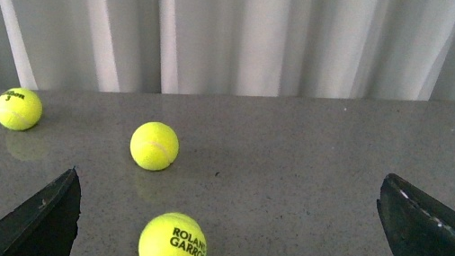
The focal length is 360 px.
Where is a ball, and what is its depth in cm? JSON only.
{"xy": [173, 241], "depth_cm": 33.3}
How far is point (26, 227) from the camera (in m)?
0.074
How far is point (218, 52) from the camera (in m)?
0.711
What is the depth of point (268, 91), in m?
0.723
